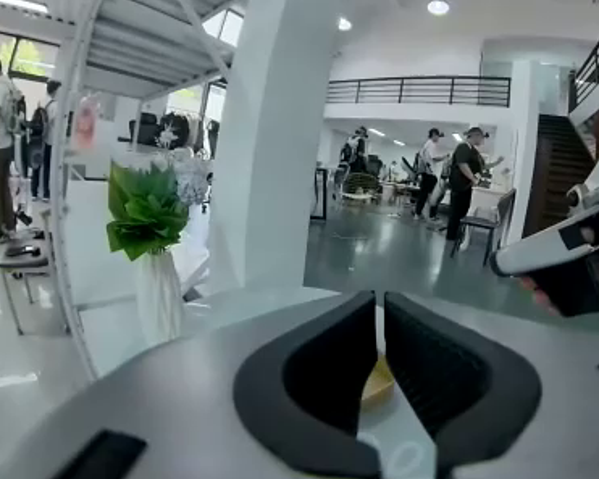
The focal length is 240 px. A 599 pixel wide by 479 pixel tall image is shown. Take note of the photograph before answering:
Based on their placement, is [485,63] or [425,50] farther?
[425,50]

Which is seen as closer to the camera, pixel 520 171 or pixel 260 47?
pixel 260 47

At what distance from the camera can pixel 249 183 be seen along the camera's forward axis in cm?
64.4

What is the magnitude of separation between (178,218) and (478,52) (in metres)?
6.33

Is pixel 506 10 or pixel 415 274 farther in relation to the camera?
pixel 506 10

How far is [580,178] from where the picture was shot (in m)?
1.90

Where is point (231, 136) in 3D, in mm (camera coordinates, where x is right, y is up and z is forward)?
(-207, 284, 681)

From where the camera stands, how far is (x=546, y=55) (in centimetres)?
235.3

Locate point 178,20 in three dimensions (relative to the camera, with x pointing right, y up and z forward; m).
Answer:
(-0.428, 0.611, 0.563)

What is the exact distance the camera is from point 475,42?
3227 millimetres

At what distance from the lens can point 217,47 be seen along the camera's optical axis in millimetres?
654

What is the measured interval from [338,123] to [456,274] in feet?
17.38

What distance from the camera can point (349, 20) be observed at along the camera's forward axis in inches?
194.22

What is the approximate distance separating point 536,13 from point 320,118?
6459 millimetres

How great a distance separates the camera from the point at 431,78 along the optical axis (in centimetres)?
418.3

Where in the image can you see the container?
(372, 383)

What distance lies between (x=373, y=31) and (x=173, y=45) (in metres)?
6.59

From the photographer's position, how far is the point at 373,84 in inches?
203.61
